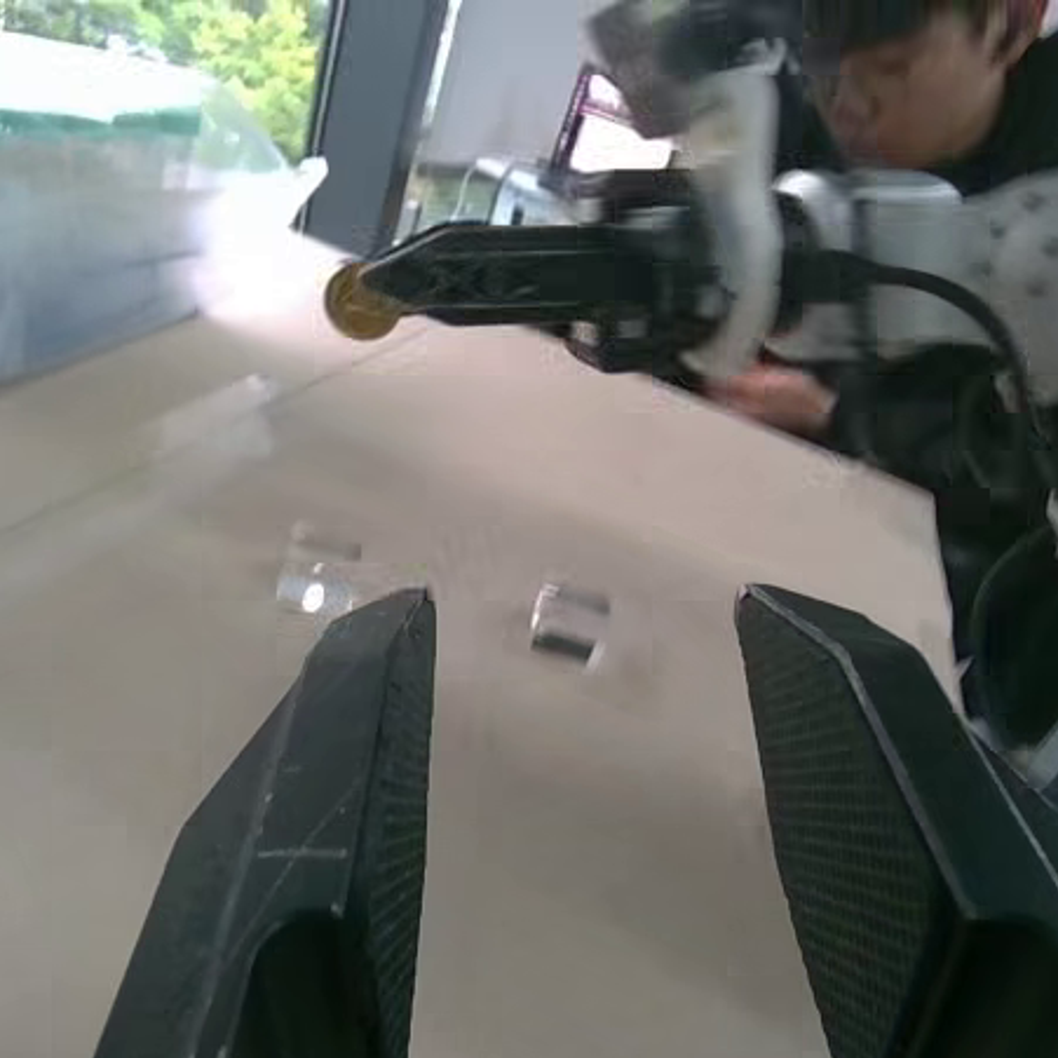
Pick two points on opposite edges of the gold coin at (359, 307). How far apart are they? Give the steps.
Real span ≈ 2.2 cm
Edges: (331, 277), (384, 334)
Span in the image = √((384 - 331)² + (334 - 277)²) = 78 px
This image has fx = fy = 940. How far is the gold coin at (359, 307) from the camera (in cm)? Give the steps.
Distance from the camera = focal length × real span / span in the image = 940 × 2.2 / 78 = 26.5 cm
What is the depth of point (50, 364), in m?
0.412
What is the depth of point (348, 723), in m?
0.071
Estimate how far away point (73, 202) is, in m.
0.388
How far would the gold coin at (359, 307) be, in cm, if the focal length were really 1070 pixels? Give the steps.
Distance from the camera = focal length × real span / span in the image = 1070 × 2.2 / 78 = 30.2 cm
